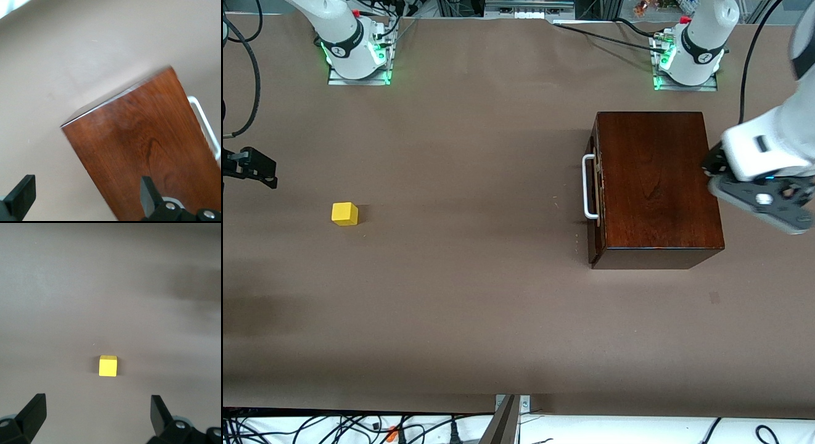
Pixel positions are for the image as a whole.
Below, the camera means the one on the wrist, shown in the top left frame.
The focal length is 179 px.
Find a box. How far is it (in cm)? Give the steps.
Pixel: (149, 147)
Opposite edges: (97, 188), (203, 135)
Apparent span = sqrt((203 - 97)^2 + (188 - 135)^2) = 119 px
True span: about 25.4 cm
Distance from the camera = focal length * true span / apparent span = 179 * 25.4 / 119 = 38.2 cm
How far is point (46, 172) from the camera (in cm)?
62.2
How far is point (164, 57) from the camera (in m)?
0.538
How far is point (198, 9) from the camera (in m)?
0.512
